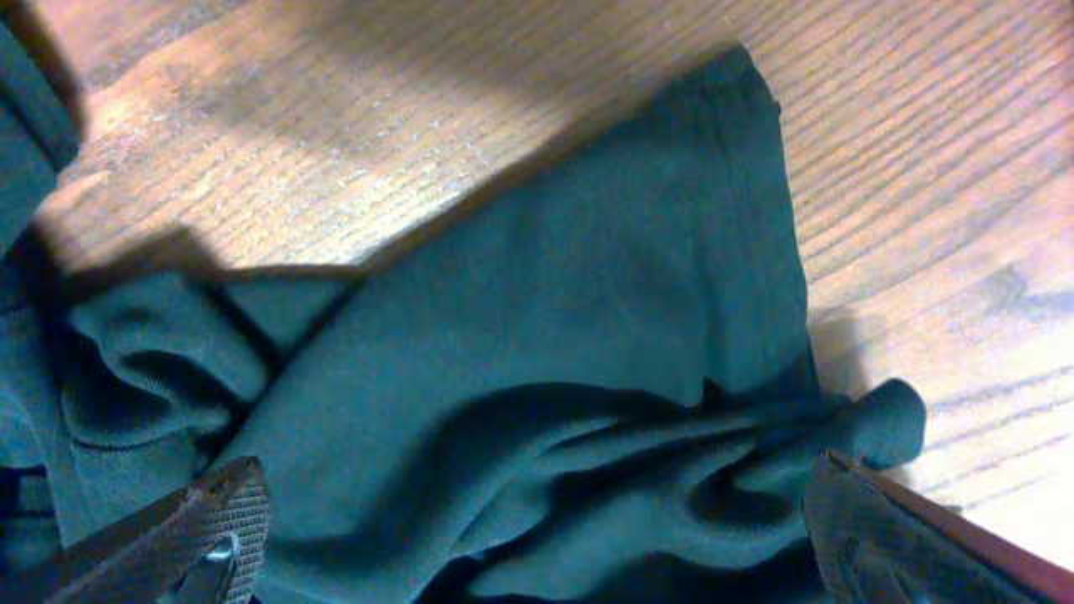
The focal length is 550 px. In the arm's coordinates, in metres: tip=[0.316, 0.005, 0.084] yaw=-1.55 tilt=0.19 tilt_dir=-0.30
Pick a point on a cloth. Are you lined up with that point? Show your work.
Cloth: pixel (534, 418)
Where the gripper would land: (517, 341)
Error right in the picture ≈ 0.005 m
Error up in the picture ≈ -0.027 m
Picture right, in the arm's axes = (cos(yaw), sin(yaw)) = (cos(-1.55), sin(-1.55)) = (0.021, -1.000)
Picture up, in the arm's axes = (-sin(yaw), cos(yaw)) = (1.000, 0.021)
Move = error right × picture right + error up × picture up = 0.005 × (0.021, -1.000) + (-0.027) × (1.000, 0.021) = (-0.027, -0.006) m
Target = tip + move = (0.316, 0.005) + (-0.027, -0.006) = (0.289, -0.001) m
Distance to move = √((-0.027)² + (-0.006)²) = 0.028 m
Lined up (within 0.02 m)? 0.028 ≥ 0.02, so no
